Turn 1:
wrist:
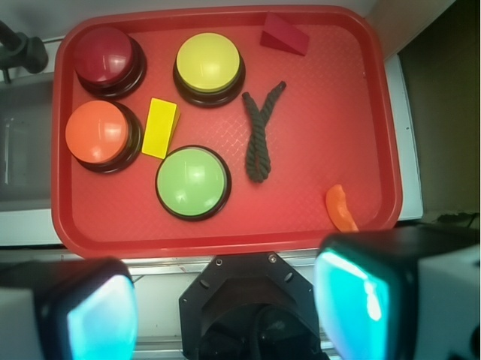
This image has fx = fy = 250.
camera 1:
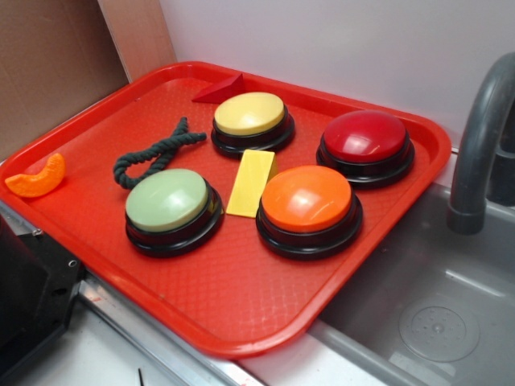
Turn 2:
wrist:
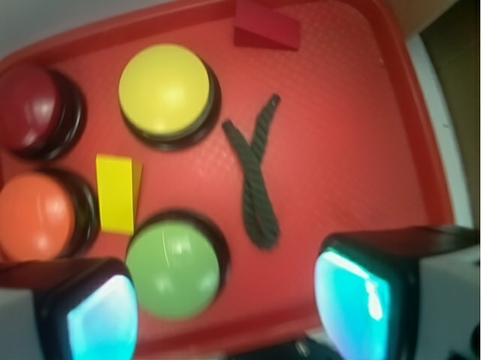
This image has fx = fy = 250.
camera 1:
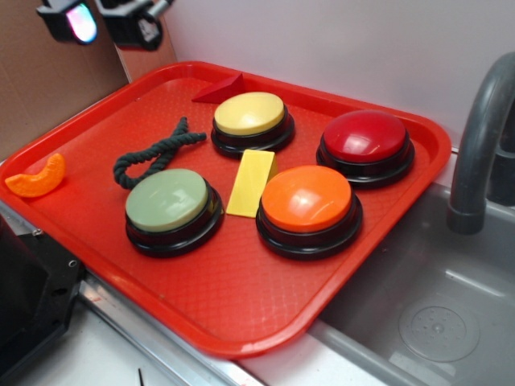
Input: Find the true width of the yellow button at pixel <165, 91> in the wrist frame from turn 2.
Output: About 72 mm, judging by the image.
